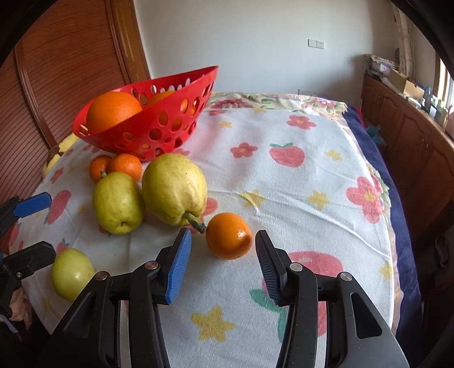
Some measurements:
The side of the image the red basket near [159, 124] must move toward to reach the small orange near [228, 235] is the right.
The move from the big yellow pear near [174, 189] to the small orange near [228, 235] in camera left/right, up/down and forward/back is 1.6 inches to the right, 1.3 inches down and 0.4 inches back.
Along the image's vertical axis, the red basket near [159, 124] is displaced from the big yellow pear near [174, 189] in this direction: up.
